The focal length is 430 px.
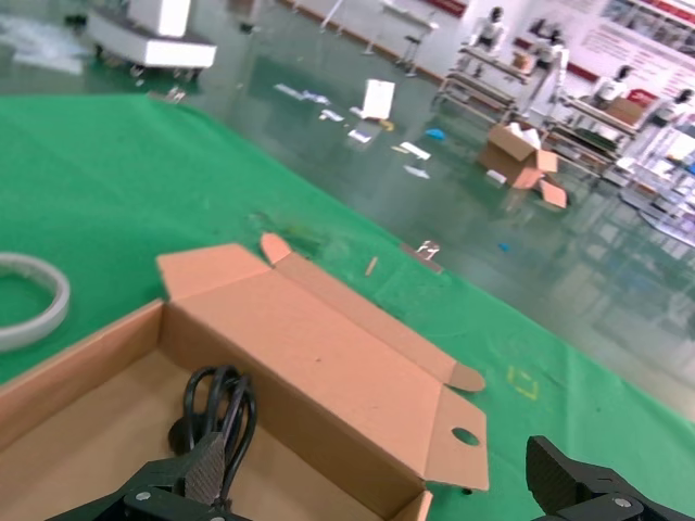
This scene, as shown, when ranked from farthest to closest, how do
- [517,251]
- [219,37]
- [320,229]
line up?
[219,37] → [517,251] → [320,229]

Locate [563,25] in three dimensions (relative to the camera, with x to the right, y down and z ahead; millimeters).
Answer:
(3120, -3484, 6159)

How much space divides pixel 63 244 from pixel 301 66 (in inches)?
199.85

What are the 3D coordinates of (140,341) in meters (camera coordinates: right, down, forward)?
(-0.161, 0.060, 0.325)

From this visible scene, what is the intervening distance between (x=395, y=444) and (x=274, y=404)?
0.10m

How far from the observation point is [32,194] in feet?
1.44

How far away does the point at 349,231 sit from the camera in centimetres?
63.4

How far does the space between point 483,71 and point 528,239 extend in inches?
161.24

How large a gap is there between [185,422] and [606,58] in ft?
25.19

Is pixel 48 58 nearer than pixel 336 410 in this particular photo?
No

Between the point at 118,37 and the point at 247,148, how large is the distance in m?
2.24

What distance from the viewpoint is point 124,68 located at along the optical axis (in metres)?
2.56

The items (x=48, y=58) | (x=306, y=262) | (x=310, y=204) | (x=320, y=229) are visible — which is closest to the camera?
(x=306, y=262)

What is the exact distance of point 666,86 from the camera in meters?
6.05

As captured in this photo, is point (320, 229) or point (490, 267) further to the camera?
point (490, 267)

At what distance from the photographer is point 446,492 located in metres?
0.35

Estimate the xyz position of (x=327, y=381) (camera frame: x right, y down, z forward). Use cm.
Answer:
(-1.8, 9.5, 34.1)

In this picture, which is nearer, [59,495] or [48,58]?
[59,495]

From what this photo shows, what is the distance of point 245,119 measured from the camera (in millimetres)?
3010

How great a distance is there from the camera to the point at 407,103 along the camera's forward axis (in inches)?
209.83

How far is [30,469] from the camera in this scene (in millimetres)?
253

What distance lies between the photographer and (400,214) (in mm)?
2819

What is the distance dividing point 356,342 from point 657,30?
301.05 inches
